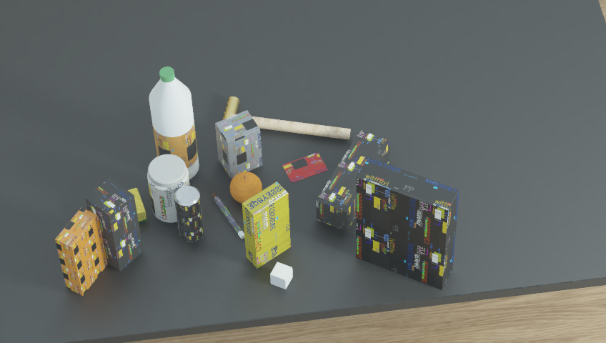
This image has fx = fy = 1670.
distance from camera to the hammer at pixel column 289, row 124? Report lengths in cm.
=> 369 cm.
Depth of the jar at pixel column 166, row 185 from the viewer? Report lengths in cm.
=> 346 cm.
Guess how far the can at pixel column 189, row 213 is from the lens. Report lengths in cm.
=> 344 cm.
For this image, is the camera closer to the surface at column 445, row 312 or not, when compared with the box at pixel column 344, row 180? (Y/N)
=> N.
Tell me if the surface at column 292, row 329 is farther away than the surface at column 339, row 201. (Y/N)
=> Y.
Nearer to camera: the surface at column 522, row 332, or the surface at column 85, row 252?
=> The surface at column 85, row 252.
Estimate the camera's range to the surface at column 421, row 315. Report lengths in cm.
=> 443 cm.
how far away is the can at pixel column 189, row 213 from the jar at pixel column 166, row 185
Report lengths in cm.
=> 8 cm.
